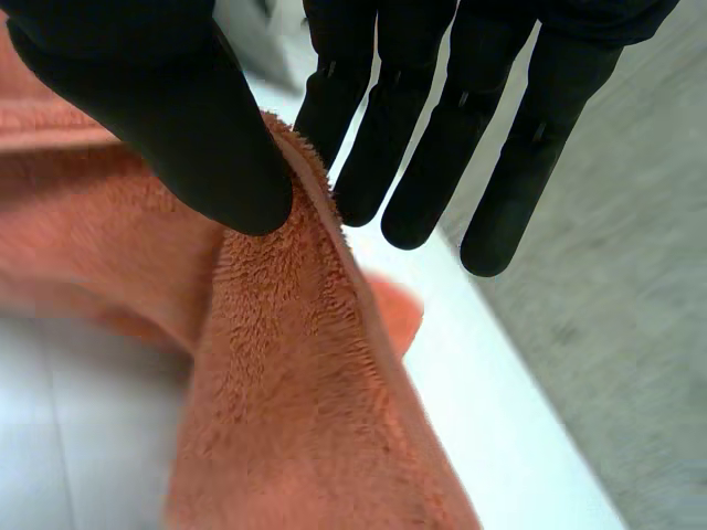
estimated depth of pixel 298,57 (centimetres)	73.2
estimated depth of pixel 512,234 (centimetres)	11.8
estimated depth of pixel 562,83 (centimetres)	10.3
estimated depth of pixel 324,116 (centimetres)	13.2
